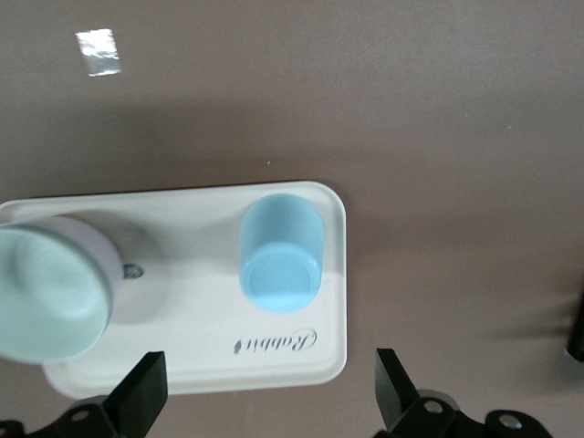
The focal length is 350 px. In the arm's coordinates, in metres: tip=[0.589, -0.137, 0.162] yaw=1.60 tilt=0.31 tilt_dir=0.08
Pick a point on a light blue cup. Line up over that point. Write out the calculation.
Light blue cup: pixel (283, 227)
Where the gripper would land: (276, 279)
Error right in the picture ≈ 0.005 m
Error up in the picture ≈ 0.025 m
Picture right, in the arm's axes = (cos(yaw), sin(yaw)) = (cos(1.60), sin(1.60)) = (-0.029, 1.000)
Picture up, in the arm's axes = (-sin(yaw), cos(yaw)) = (-1.000, -0.029)
Move = error right * picture right + error up * picture up = 0.005 * (-0.029, 1.000) + 0.025 * (-1.000, -0.029) = (-0.025, 0.004) m
Target = tip + move = (0.589, -0.137) + (-0.025, 0.004) = (0.564, -0.133) m
Length of the move = sqrt((-0.025)^2 + 0.004^2) = 0.025 m
Already lined up (within 0.02 m)? 0.025 >= 0.02, so no
